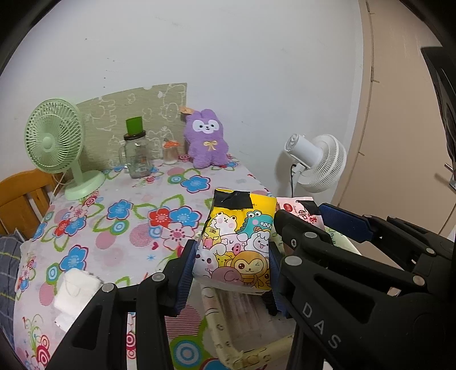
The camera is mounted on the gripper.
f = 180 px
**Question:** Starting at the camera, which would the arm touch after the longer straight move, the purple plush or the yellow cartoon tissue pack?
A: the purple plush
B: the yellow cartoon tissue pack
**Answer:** A

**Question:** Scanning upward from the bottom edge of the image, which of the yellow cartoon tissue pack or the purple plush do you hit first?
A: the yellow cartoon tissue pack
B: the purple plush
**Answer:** A

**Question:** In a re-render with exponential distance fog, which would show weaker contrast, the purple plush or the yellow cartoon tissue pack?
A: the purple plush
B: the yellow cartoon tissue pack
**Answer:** A

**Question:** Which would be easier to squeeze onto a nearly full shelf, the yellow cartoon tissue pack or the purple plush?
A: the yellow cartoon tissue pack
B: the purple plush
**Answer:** A

